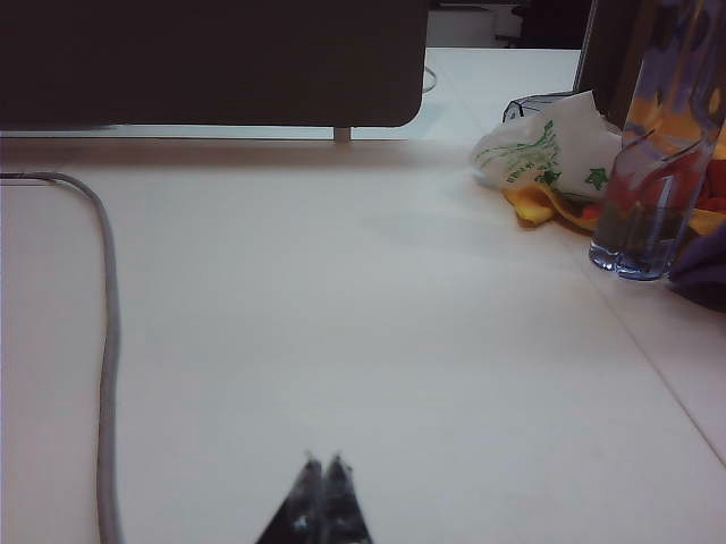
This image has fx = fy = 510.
Looking down from my wrist, is the white plastic bag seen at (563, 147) off to my left? (yes/no)

no

Estimate the distance between the camera and the white plastic bag. A rough figure will do. Reply in plain English.

Maybe 0.44 m.

